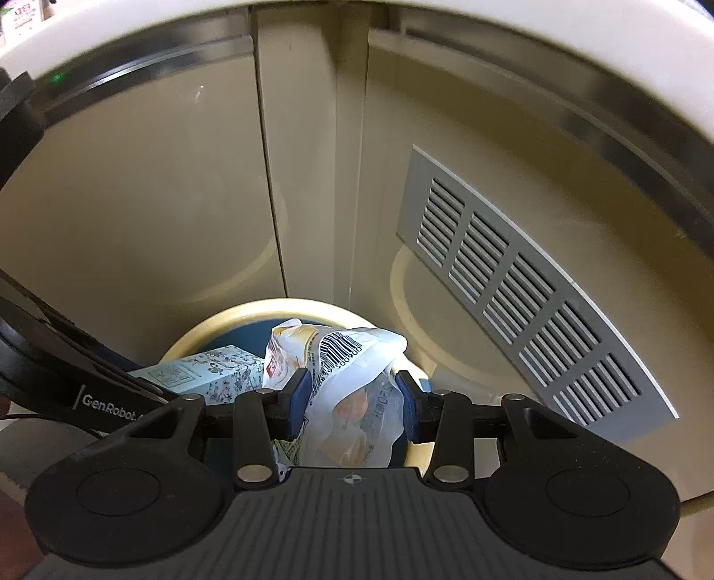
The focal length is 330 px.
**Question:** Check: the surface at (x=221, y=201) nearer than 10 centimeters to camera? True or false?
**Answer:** false

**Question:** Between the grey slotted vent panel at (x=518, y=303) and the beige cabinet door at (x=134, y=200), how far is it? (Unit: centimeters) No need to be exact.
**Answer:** Around 31 centimeters, point to point.

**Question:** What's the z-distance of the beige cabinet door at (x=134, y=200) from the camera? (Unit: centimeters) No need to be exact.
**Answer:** Estimated at 23 centimeters.

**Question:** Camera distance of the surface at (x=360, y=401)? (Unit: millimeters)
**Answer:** Somewhere near 128 millimeters.

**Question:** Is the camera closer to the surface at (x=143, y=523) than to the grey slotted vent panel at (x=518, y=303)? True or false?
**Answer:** true

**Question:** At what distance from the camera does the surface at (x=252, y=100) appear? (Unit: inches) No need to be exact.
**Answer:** It's roughly 9 inches from the lens.

